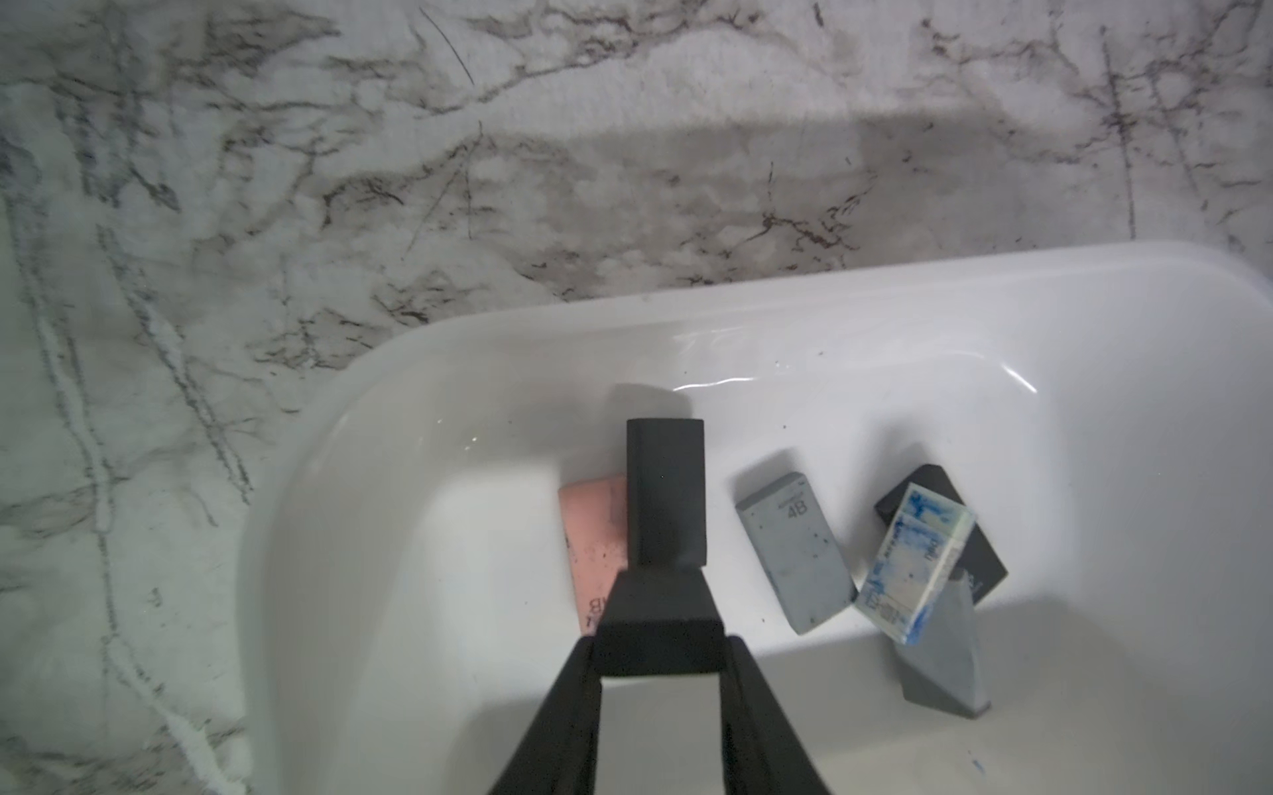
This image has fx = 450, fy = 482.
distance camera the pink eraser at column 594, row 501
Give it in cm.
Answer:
13.8 cm.
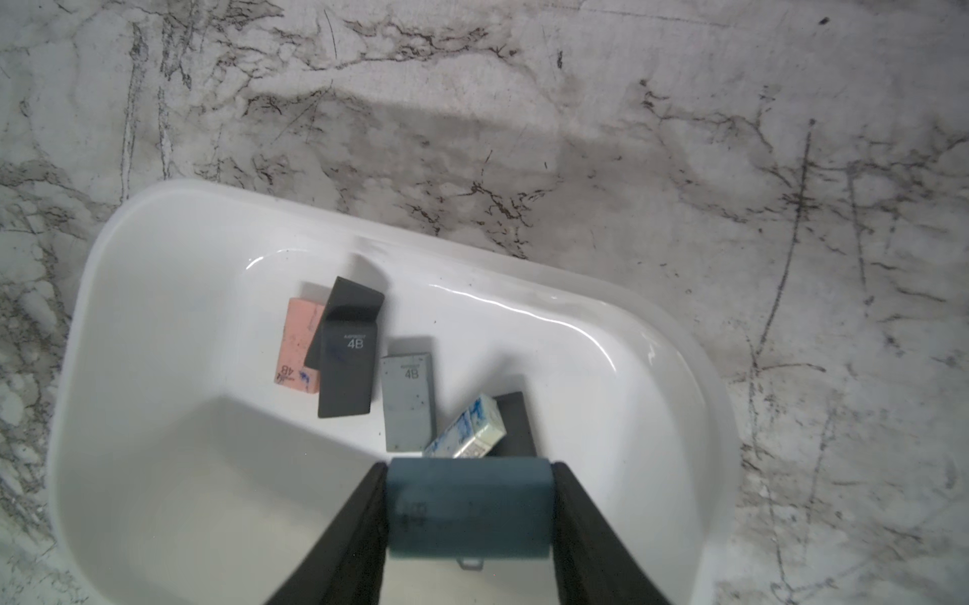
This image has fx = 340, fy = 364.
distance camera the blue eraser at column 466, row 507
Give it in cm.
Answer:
8.2 cm.
